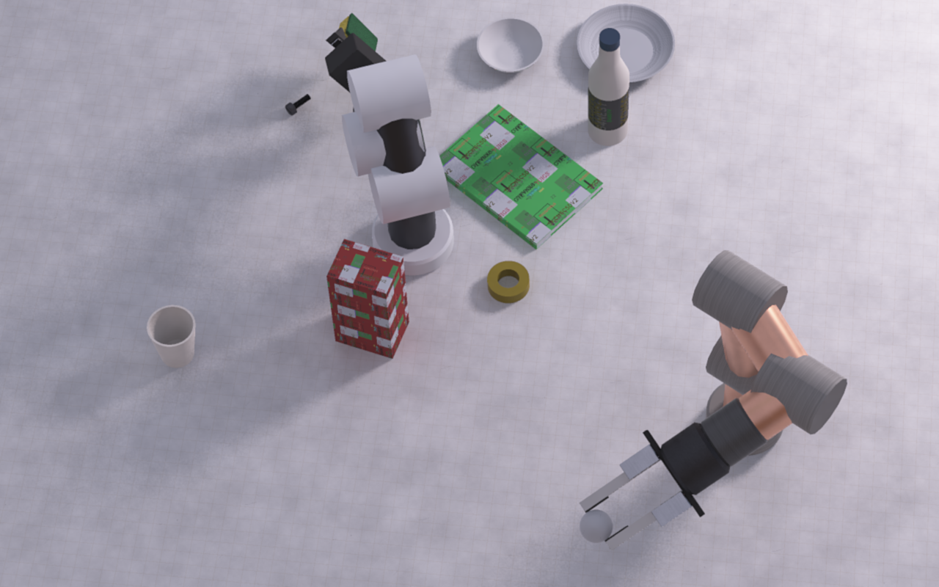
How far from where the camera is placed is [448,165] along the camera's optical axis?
13.739 ft

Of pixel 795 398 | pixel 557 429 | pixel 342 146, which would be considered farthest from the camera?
pixel 342 146

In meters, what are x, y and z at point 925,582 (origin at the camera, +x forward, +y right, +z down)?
(3.821, 0.617, 0.392)

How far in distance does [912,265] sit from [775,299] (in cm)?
57.1

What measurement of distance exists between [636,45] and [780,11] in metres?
0.23

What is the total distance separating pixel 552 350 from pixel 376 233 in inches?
12.28

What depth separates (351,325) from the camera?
3.99 meters

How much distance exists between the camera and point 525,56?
4303 millimetres

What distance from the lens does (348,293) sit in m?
3.92

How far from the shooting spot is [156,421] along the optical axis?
3.99 metres

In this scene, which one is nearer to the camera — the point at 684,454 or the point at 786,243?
the point at 684,454

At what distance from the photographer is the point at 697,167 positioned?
13.749 ft

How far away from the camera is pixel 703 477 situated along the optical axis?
3569 mm

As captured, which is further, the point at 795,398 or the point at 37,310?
the point at 37,310

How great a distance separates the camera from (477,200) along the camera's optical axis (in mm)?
4160

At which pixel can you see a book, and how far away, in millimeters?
(518, 176), 4174 millimeters

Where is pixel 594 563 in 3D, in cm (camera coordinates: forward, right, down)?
(385.1, 17.1, 36.9)

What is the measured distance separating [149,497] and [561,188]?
0.77 meters
